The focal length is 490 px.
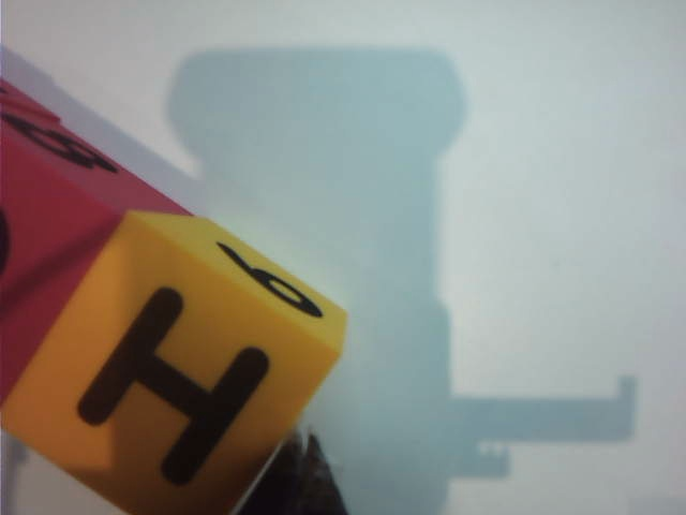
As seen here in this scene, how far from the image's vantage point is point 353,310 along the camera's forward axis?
141 millimetres

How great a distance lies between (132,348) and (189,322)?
1.2 cm

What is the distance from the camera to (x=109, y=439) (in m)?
0.096

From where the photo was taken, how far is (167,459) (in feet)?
0.314

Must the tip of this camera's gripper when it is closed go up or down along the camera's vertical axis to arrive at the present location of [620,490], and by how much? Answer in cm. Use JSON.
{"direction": "down", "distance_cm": 3.2}

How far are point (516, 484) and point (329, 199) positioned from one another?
3.91 inches

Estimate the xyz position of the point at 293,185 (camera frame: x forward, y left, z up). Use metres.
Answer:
(0.139, 0.016, 0.020)

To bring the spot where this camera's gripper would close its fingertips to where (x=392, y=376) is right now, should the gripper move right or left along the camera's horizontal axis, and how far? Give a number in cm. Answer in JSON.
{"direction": "right", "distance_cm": 2.2}

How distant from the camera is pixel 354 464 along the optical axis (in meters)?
0.144

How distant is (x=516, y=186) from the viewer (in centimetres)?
13.9

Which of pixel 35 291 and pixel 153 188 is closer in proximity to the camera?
pixel 35 291

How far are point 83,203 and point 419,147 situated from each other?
0.086 metres

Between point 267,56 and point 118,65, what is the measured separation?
4.2 cm

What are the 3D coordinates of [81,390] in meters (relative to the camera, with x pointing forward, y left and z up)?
(0.095, 0.052, -0.026)

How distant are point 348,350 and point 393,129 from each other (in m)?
0.065

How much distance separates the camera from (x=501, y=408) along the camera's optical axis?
142 mm

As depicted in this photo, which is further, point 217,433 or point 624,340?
point 624,340

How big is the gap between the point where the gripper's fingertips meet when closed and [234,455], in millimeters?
14

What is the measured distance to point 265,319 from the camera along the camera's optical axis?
0.309 feet

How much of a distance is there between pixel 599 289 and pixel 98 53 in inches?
6.19

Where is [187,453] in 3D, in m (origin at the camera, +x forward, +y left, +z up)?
(0.096, 0.032, -0.039)

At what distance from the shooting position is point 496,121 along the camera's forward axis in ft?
0.452

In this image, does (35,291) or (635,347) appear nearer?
(35,291)

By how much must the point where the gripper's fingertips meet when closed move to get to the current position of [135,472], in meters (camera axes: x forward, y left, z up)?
(0.000, 0.033, -0.005)

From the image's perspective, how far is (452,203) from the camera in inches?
5.48
